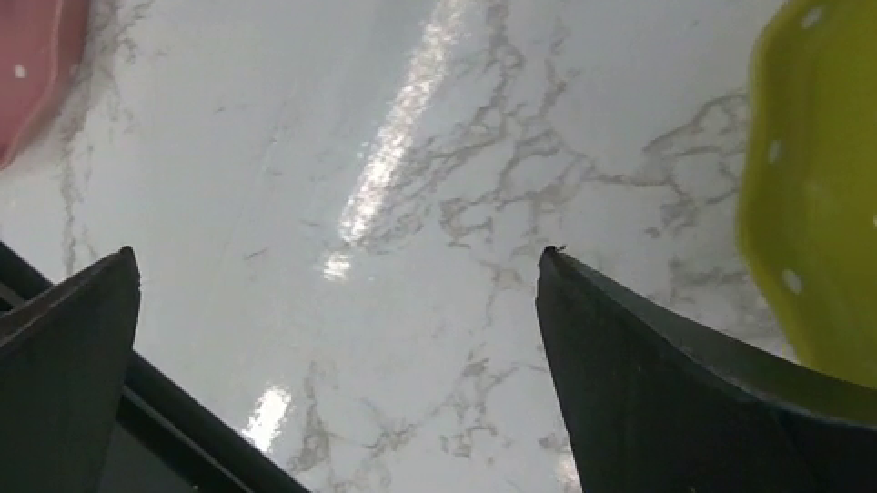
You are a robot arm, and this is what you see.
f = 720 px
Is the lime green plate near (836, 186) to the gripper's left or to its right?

right

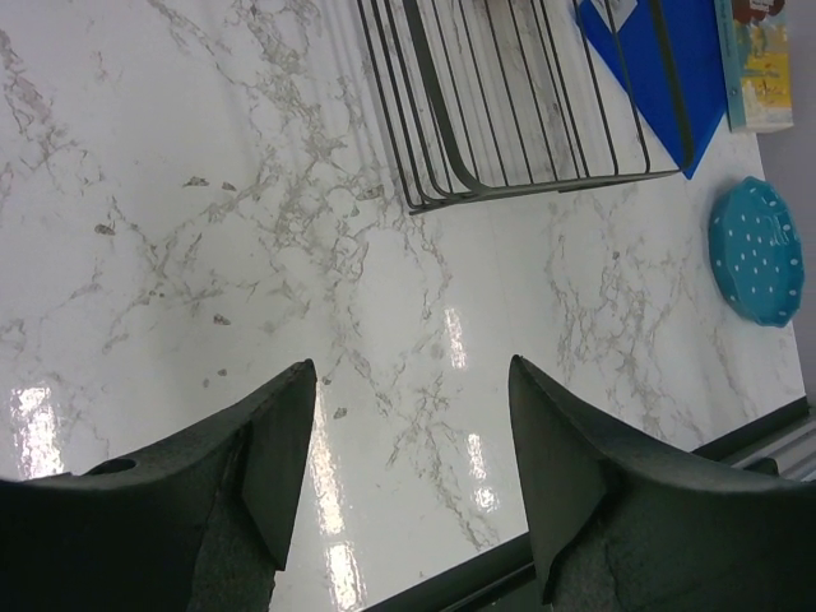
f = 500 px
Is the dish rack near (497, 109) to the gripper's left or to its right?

right

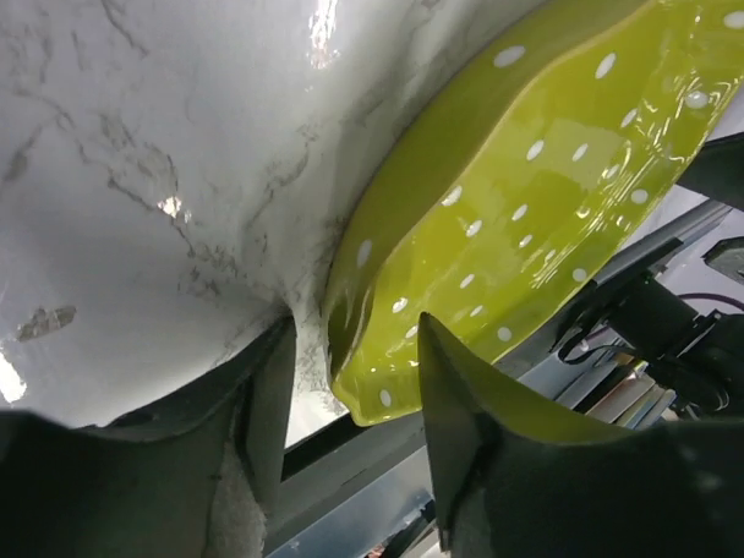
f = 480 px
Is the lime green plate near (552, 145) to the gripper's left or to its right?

right

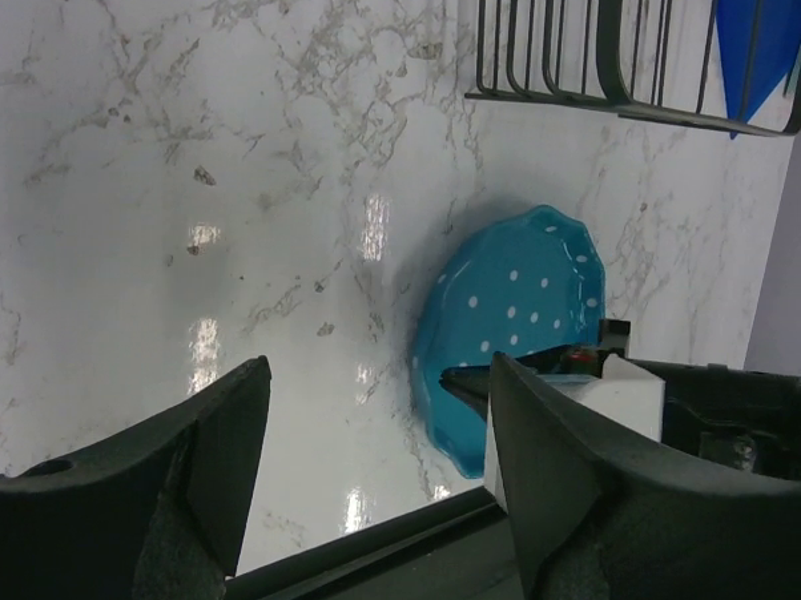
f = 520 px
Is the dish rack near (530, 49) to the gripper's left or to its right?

right

